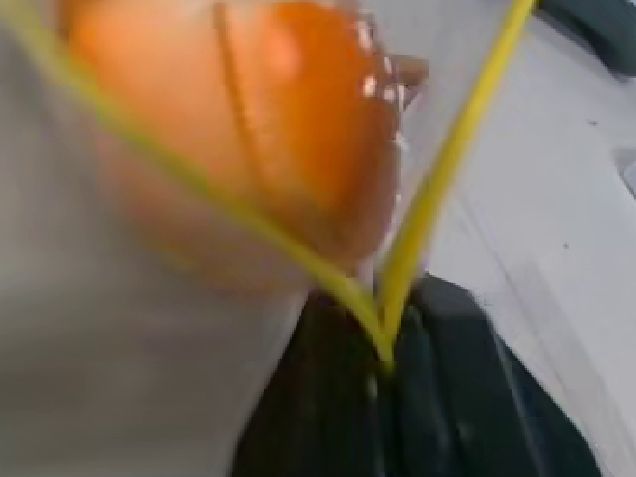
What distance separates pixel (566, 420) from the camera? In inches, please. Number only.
2.7
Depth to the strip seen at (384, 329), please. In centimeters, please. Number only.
7.3
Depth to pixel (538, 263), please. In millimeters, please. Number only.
260
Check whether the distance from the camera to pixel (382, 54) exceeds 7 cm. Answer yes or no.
yes
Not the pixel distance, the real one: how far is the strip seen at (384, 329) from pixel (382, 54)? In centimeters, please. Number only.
3.9
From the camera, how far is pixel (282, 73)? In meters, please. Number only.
0.080
